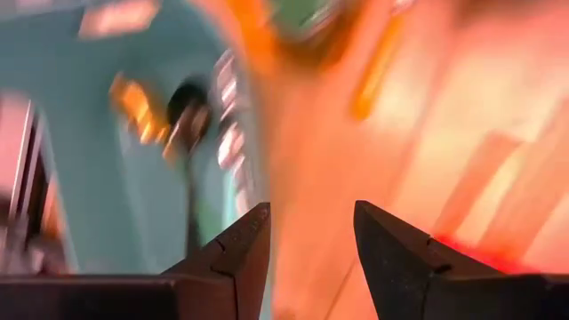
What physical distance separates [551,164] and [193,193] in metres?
0.338

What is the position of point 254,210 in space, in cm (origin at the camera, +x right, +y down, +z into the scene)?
(-1.1, 1.6, 9.8)

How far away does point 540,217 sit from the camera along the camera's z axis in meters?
0.262

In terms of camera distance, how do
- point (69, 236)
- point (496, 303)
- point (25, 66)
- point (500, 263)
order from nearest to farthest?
point (496, 303) → point (25, 66) → point (69, 236) → point (500, 263)

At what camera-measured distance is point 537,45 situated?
0.240 m

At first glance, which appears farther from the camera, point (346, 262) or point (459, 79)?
point (346, 262)

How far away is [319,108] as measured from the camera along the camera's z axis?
10.70 inches

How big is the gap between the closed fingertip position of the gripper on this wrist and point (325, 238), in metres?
0.195

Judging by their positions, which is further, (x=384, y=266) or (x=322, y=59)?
(x=322, y=59)

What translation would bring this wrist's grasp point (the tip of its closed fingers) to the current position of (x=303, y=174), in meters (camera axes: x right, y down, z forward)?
(0.006, -0.007, 0.175)

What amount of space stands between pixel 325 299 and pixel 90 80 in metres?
0.309

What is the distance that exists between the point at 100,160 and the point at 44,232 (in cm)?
13.2

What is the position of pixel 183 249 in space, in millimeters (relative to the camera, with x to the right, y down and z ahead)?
(-113, 94, 312)

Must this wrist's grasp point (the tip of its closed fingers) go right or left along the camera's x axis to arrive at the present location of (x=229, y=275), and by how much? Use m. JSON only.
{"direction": "left", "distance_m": 0.022}

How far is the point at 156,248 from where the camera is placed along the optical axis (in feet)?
1.036

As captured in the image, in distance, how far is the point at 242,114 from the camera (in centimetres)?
27.8

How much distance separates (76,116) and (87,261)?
130 mm

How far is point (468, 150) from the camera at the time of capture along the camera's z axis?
261 mm

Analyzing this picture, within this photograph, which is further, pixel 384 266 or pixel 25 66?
pixel 25 66

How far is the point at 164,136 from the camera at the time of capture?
28.1 centimetres

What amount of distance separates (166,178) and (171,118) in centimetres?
6.6

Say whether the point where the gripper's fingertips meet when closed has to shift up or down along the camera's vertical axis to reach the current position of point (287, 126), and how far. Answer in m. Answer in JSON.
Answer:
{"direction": "up", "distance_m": 0.054}

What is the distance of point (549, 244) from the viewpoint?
0.871 ft

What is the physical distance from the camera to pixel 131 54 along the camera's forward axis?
0.249m

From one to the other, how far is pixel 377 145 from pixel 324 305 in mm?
179

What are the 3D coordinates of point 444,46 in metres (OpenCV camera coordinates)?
(0.137, -0.101, 0.249)

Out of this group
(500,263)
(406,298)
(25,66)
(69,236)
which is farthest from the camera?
(500,263)
